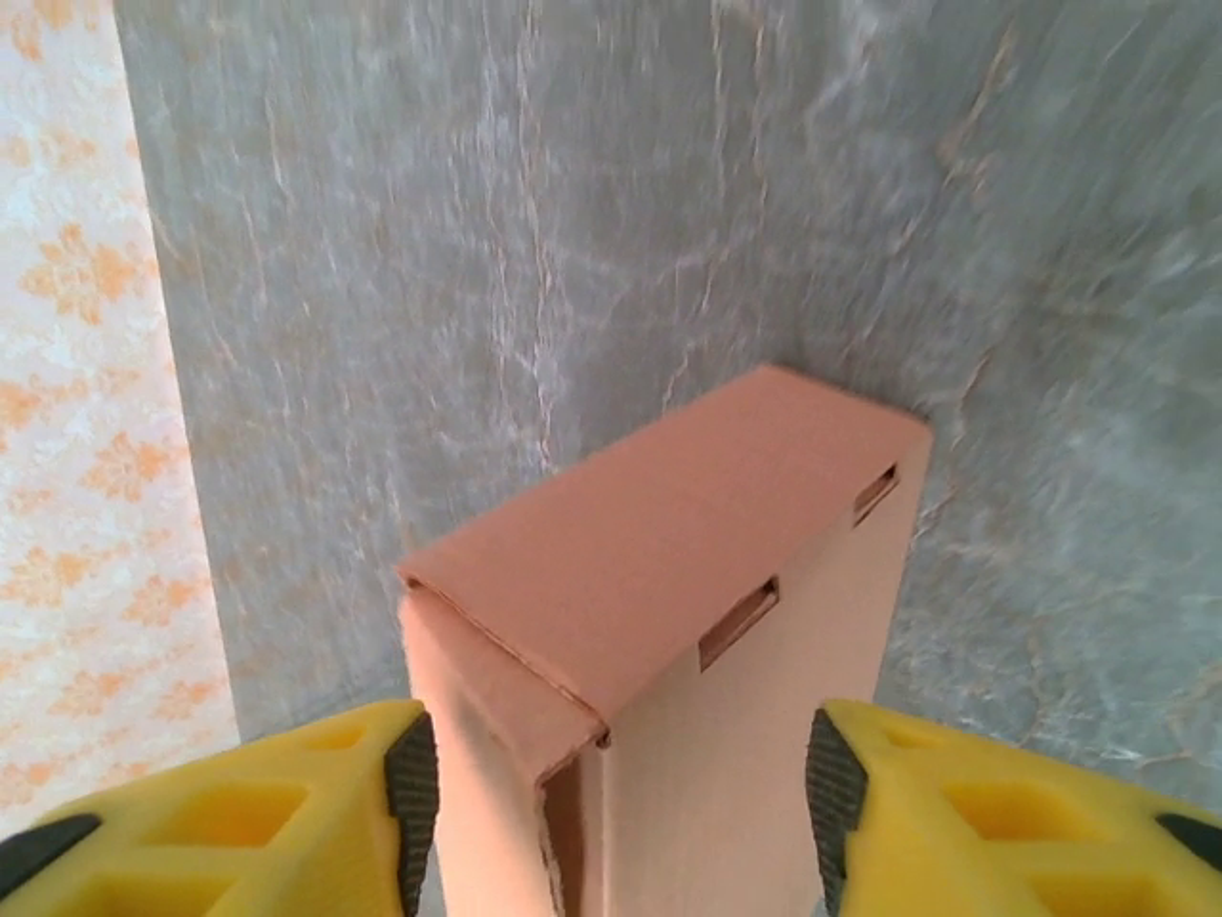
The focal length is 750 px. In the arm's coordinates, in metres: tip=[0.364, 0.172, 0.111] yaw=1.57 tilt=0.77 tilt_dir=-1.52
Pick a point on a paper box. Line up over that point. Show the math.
Paper box: at (669, 554)
Spot straight below the gripper: (621, 733)
Offset right in the image ≈ -0.013 m (measured in the arm's xy plane; from this camera angle, the point appears right of the landing spot)
Offset up in the image ≈ 0.009 m
Image right, in the arm's axes = (cos(yaw), sin(yaw)) = (cos(1.57), sin(1.57)) = (0.001, 1.000)
Image up, in the arm's axes = (-sin(yaw), cos(yaw)) = (-1.000, 0.001)
Move = offset right × image right + offset up × image up = -0.013 × (0.001, 1.000) + 0.009 × (-1.000, 0.001) = (-0.009, -0.013) m
Goal = tip + move = (0.364, 0.172) + (-0.009, -0.013) = (0.355, 0.159) m
Distance to move = √((-0.009)² + (-0.013)²) = 0.016 m
Lined up already (within 0.02 m)? 0.016 < 0.02, so yes
